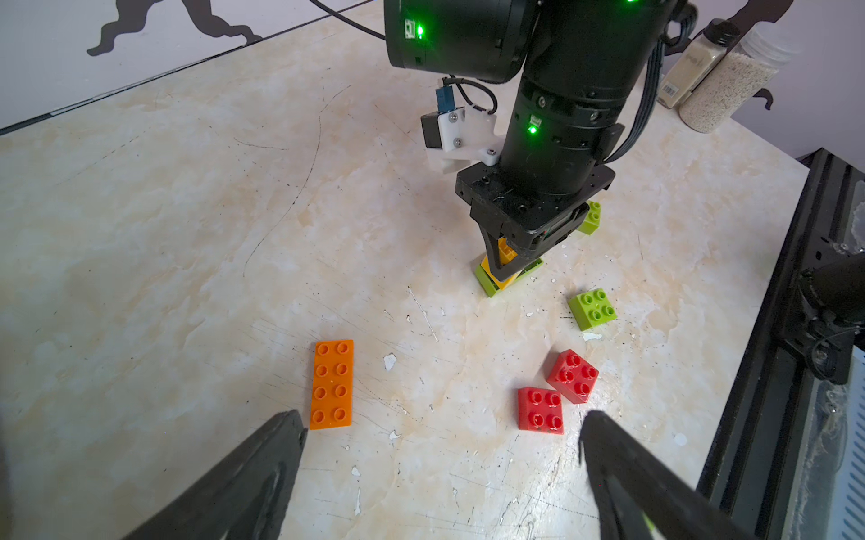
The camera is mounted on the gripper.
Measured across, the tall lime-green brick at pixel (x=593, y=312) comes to 3.8 cm.
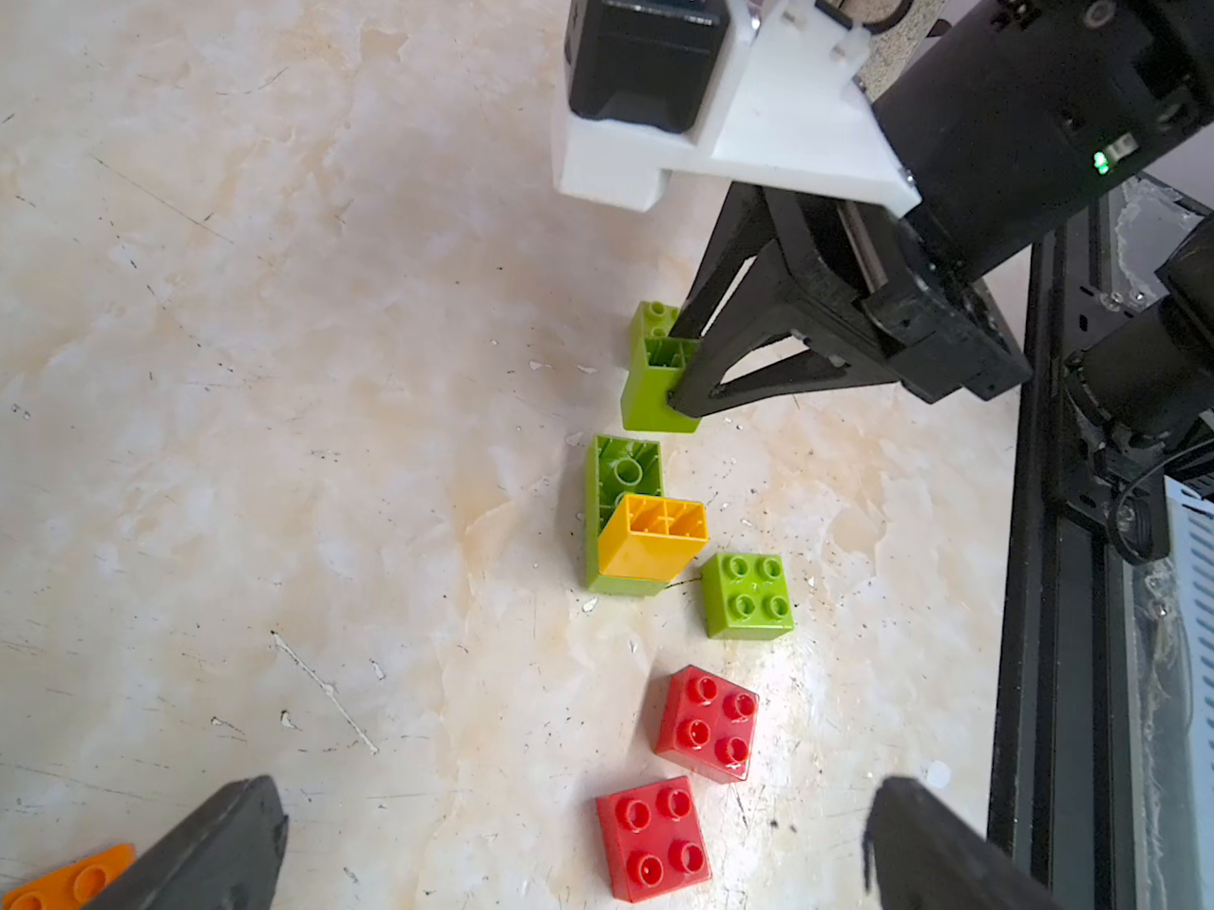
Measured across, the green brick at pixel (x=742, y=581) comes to 3.5 cm.
